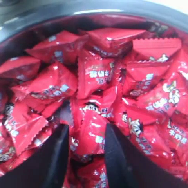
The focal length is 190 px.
1. I'd like to know the distance between pixel [182, 116] and the single candy at [90, 137]. Report lengths in centimetres. Digits only.
7.5
2. What's the camera's distance to the single candy at [90, 137]? Report lengths in centimetres. Digits only.
12.6
3. Judging from the image, how far is pixel [128, 14] from pixel [22, 131]? Report lengths in centimetres. Digits only.
9.6
4. I want to know how far pixel [119, 179] is from pixel [36, 52]. Report lengths in centimetres. Digits only.
7.2
5. What's the distance from my viewpoint to pixel [22, 131]? Report lengths in centimetres. Digits only.
12.6
